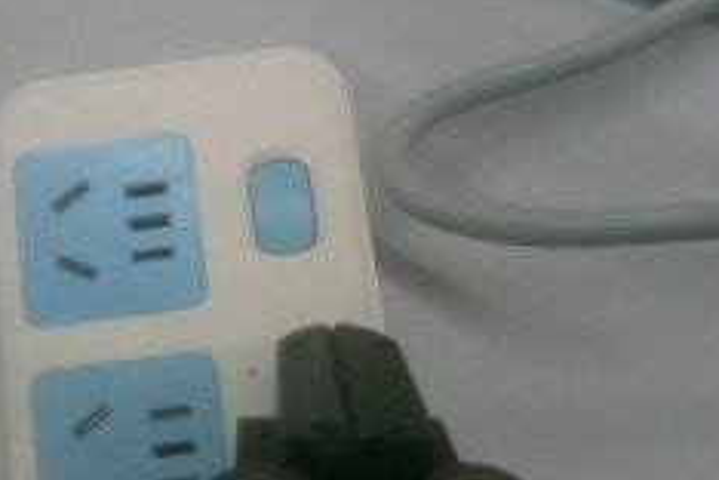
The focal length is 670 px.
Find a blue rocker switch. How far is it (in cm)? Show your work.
Location: (284, 201)
Edges: (282, 161), (282, 253)
Size in pixels = 253 - 161 = 92 px
True size ≈ 1.8 cm
Distance = focal length * true size / size in pixels = 670 * 1.8 / 92 = 13.1 cm
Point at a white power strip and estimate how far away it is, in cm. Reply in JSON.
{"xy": [130, 198], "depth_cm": 12.5}
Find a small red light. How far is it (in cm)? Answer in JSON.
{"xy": [253, 373], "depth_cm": 12.2}
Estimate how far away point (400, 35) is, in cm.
16.0
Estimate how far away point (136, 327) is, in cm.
12.2
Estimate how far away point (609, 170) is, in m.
0.15
